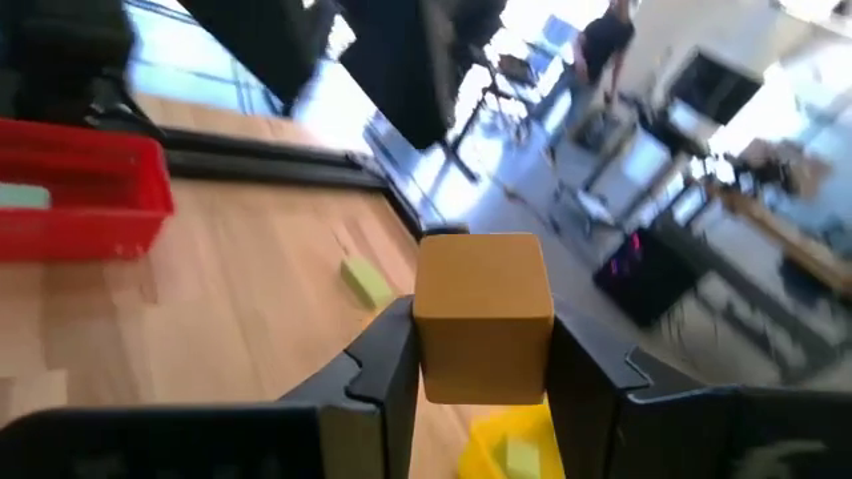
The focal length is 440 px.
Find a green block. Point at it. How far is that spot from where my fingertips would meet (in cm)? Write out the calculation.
Where the fingertips would meet: at (477, 315), depth ≈ 10.9 cm
Green block: at (362, 277), depth ≈ 46.3 cm
Forward = object depth − fingertip depth = 46.3 − 10.9 = 35.4 cm
Right of the fingertips ≈ -8.8 cm
Down from the fingertips ≈ 2.0 cm
Distance = √(forward² + right² + down²) = √(35.4² + (-8.8)² + 2.0²) = 36.5 cm
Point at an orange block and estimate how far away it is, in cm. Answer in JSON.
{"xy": [483, 301], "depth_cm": 9.3}
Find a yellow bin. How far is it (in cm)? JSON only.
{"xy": [525, 423], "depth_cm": 38.9}
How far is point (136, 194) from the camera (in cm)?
40.6
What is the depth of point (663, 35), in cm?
369.5
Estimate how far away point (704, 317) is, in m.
2.82
